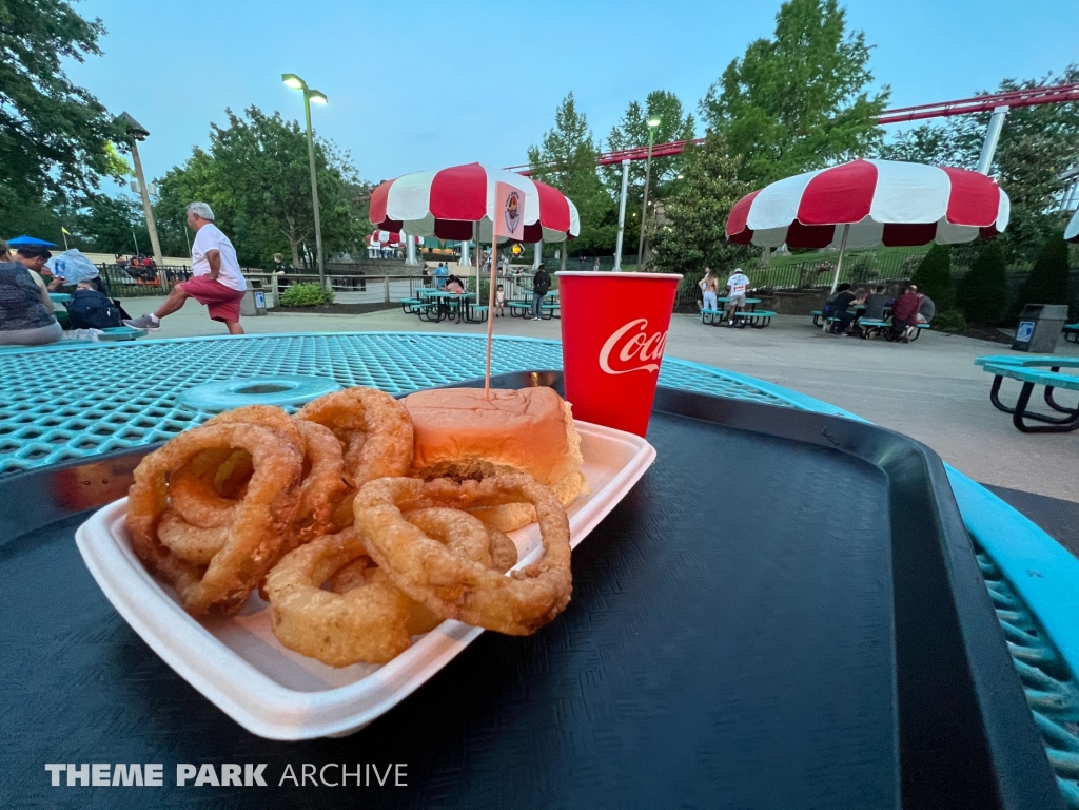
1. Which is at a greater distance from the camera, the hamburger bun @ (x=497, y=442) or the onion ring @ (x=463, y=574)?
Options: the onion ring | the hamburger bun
the hamburger bun
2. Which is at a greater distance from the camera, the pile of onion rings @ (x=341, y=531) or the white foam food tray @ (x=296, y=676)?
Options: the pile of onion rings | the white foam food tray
the pile of onion rings
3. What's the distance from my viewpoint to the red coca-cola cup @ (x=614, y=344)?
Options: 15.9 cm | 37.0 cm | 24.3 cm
37.0 cm
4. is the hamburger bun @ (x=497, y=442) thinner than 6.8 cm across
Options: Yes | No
No
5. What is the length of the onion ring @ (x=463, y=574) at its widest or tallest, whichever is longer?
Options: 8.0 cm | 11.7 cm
8.0 cm
